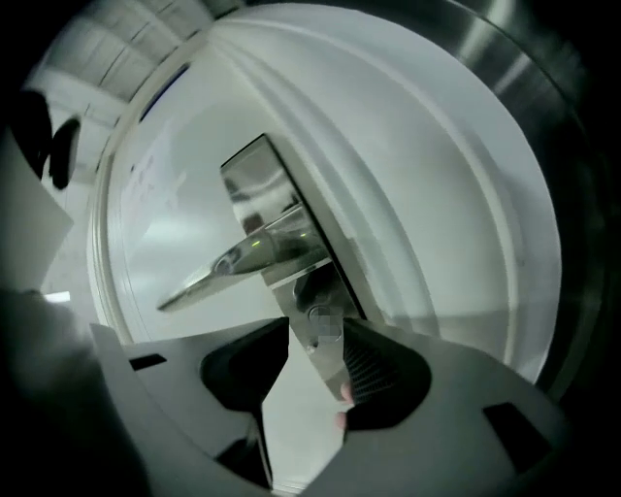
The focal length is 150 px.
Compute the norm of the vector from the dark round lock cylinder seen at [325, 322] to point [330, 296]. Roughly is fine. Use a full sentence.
The dark round lock cylinder seen at [325, 322] and point [330, 296] sit about 3 cm from each other.
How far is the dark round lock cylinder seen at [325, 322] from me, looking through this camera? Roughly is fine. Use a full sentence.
In camera coordinates, the dark round lock cylinder seen at [325, 322] has a depth of 13 cm.
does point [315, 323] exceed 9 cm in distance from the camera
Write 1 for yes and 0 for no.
1
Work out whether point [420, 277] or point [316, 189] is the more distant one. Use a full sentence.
Comparing point [316, 189] and point [420, 277], the more distant object is point [316, 189].
